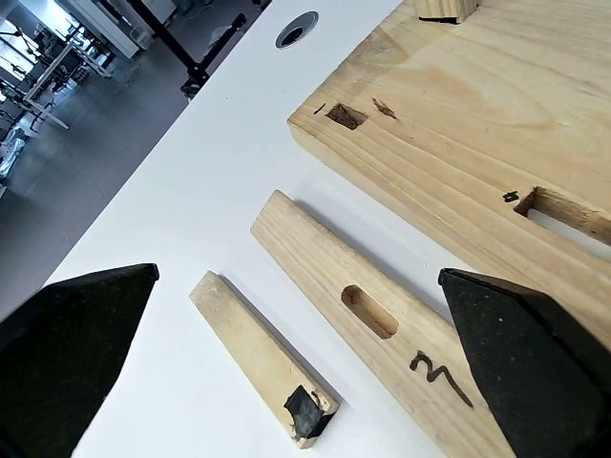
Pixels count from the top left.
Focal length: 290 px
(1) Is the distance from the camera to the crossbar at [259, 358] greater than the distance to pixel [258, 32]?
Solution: no
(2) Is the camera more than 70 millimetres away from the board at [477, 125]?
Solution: yes
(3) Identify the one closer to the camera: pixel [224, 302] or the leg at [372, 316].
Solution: Going with the leg at [372, 316].
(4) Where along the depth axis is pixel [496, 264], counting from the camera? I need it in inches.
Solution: I'd estimate 4.4 inches.
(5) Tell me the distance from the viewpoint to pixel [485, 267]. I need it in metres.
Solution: It's 0.117 metres away.
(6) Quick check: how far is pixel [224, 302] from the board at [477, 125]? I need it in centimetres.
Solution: I'd say 17.3 centimetres.
